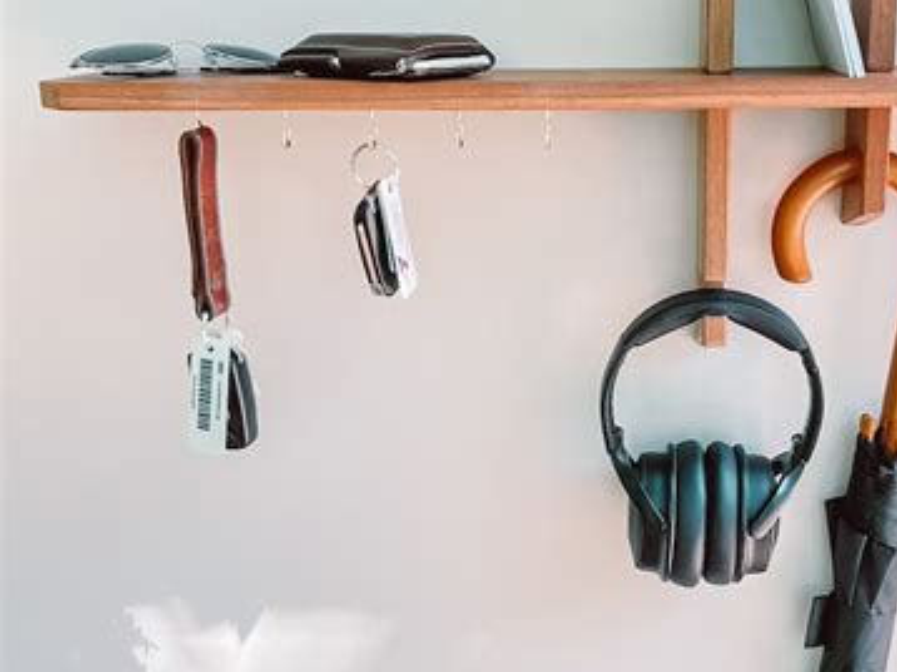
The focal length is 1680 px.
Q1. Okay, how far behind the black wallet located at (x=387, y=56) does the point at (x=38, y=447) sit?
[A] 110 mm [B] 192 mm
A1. B

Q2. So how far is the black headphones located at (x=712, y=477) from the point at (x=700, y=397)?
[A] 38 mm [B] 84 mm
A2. B

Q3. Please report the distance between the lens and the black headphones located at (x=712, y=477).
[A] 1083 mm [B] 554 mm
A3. A

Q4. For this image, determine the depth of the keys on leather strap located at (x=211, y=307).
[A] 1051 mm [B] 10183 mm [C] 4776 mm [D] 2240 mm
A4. A

